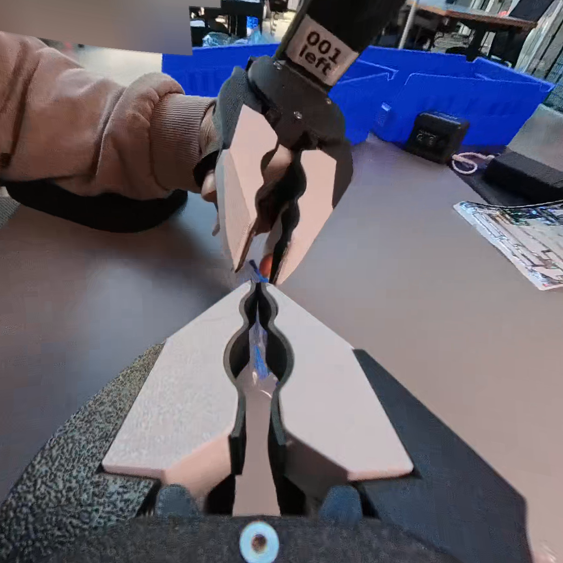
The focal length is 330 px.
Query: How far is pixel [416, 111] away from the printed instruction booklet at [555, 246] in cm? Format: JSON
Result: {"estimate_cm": 31.4}
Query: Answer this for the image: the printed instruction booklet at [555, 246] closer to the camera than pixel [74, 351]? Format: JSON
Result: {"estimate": false}
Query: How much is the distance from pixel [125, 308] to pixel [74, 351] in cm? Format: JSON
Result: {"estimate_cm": 4.9}
